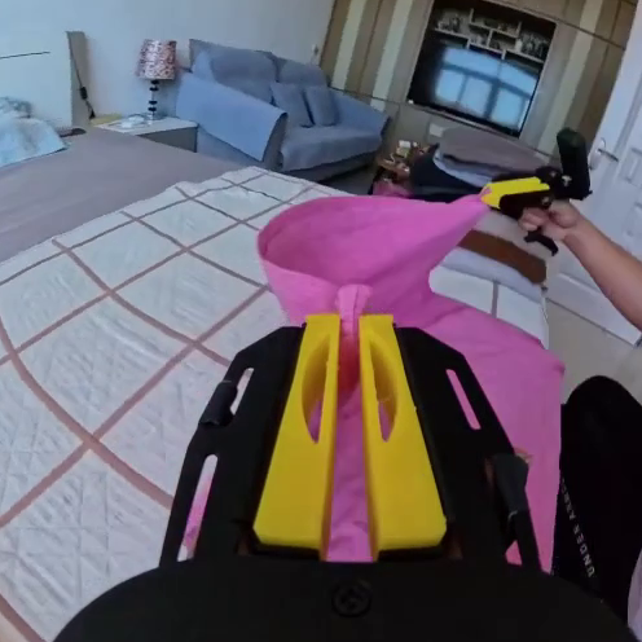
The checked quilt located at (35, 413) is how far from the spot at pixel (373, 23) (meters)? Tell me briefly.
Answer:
About 4.347 m, straight-line.
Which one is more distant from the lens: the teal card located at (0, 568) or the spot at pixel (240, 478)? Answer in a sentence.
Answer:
I can't answer that: there isn't a teal card in the photo.
